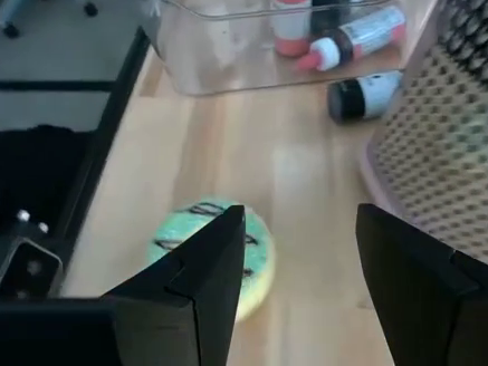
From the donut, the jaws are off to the right as seen in the photo.
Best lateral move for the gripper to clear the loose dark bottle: left.
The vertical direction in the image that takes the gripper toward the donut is down.
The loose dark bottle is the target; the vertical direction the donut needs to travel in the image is up.
